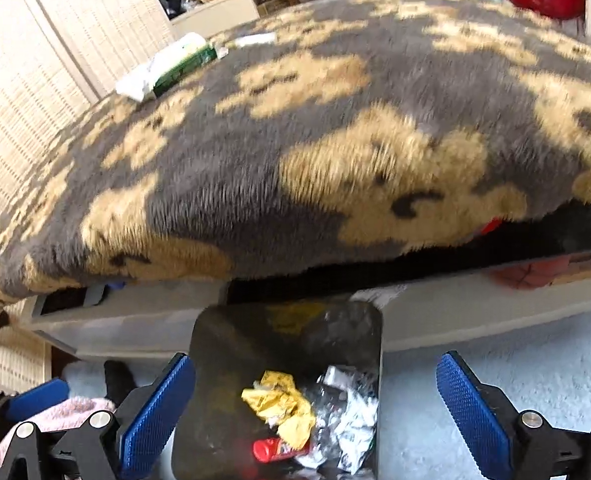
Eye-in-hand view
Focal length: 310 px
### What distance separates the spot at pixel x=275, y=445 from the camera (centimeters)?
That's 33.8 centimeters.

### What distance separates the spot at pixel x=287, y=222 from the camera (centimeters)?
That's 16.7 centimeters.

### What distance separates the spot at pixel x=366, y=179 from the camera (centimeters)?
That's 14.3 centimeters.

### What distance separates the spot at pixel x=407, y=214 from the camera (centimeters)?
That's 16.1 centimeters.

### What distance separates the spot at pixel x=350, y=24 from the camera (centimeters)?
That's 28.6 centimeters.

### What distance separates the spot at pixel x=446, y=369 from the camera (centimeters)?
That's 9.7 centimeters.

